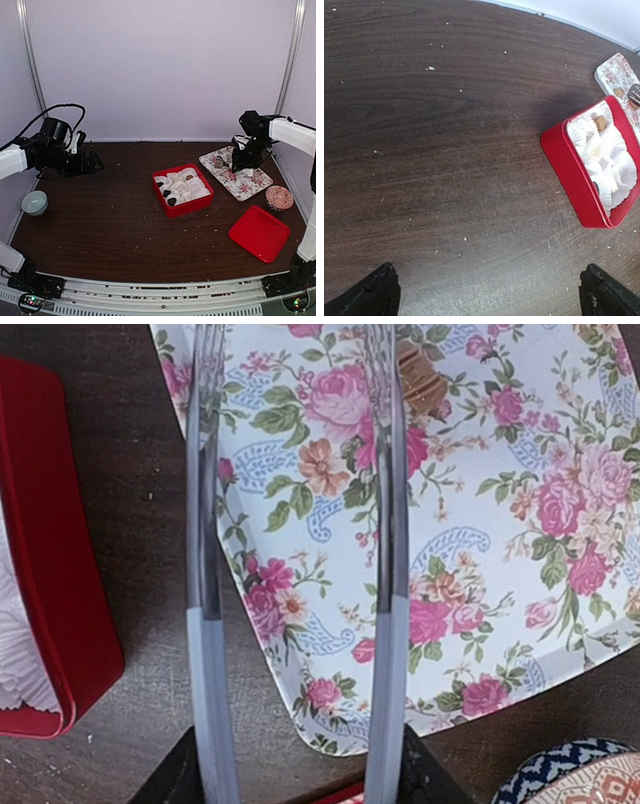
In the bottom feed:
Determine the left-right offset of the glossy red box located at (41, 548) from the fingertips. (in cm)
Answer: left by 11.0 cm
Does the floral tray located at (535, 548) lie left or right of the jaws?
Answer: right
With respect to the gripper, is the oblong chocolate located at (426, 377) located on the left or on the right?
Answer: right
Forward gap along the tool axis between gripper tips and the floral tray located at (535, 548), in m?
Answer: 0.095 m
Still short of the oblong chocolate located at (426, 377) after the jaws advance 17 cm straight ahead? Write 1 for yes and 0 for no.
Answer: 0
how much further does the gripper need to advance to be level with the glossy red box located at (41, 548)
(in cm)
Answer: 7.7 cm
